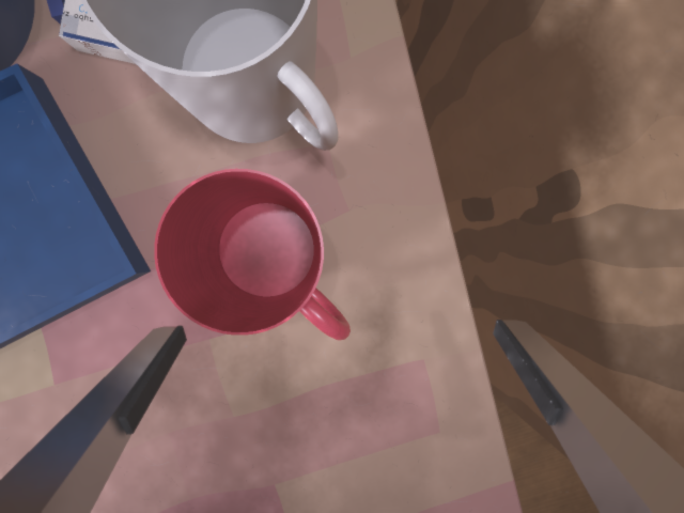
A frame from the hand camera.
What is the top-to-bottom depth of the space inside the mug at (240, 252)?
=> 0.077 m.
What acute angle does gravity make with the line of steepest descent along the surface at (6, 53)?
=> 4°.
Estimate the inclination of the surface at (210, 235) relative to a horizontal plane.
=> 83°.
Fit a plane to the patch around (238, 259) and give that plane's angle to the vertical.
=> 90°.
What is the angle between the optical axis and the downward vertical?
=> 4°.
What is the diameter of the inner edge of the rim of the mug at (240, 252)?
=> 0.076 m.
